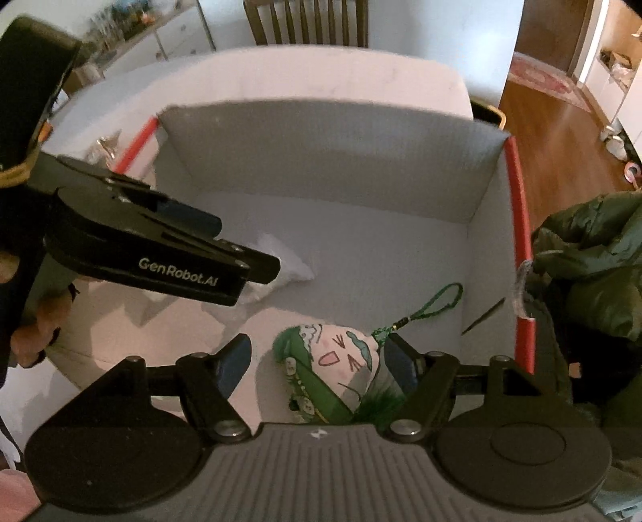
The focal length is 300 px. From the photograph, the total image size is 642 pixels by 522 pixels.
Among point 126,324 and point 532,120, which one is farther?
point 532,120

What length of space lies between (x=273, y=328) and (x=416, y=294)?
0.110 metres

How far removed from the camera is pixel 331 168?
0.761 feet

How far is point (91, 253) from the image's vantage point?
8.4 centimetres

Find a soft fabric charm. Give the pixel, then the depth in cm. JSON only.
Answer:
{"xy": [341, 371], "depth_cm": 16.6}

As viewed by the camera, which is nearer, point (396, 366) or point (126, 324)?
point (396, 366)

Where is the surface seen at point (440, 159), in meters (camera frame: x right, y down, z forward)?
(0.085, -0.076, 0.188)

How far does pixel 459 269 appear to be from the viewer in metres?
0.223

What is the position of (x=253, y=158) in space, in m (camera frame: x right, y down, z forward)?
(-0.056, -0.095, 0.242)

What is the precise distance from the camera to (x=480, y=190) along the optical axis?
0.645 feet

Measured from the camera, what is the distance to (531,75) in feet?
4.922

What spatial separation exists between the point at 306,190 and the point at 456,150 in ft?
0.445

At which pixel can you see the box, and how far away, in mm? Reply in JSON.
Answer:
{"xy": [333, 161], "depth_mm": 225}

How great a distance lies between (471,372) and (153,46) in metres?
1.221

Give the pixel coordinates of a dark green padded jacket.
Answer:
(594, 257)

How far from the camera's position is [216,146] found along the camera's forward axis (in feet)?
0.782

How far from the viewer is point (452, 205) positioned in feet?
0.733

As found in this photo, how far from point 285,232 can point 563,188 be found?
1571 mm

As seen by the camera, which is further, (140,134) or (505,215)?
(140,134)

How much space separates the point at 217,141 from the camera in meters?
0.233
